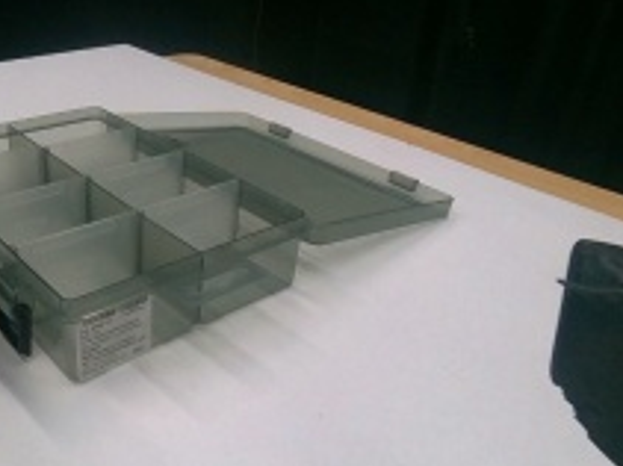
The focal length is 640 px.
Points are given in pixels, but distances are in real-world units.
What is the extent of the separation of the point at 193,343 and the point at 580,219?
291mm

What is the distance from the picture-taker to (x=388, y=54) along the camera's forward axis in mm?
1815

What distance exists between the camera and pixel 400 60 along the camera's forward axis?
1.805 metres

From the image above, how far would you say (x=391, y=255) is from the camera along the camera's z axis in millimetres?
375

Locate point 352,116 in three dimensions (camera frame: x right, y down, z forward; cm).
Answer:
(3.7, -11.0, 61.7)

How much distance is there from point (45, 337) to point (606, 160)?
6.967 ft

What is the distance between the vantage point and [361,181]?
0.448 meters

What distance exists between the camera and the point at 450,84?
2191mm

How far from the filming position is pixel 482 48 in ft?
6.959

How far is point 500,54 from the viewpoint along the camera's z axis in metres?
2.116

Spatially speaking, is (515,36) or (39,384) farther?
(515,36)

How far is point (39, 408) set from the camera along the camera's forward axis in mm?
231

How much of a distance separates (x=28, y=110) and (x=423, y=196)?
327 millimetres

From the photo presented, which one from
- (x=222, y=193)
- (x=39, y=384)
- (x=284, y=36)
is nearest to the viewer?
(x=39, y=384)

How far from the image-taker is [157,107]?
55.2cm

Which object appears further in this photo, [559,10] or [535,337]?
[559,10]

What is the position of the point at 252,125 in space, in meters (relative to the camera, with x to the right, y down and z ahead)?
(-0.049, -0.088, 0.519)

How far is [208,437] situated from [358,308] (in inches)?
4.49

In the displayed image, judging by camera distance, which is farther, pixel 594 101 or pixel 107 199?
pixel 594 101

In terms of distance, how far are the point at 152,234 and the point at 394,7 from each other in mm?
1611

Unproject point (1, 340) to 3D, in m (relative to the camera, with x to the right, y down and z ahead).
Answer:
(-0.133, 0.047, 0.260)

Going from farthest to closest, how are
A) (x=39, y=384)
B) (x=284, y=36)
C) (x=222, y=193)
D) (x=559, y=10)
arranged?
(x=559, y=10) > (x=284, y=36) > (x=222, y=193) > (x=39, y=384)

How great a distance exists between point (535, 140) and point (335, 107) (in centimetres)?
169.5
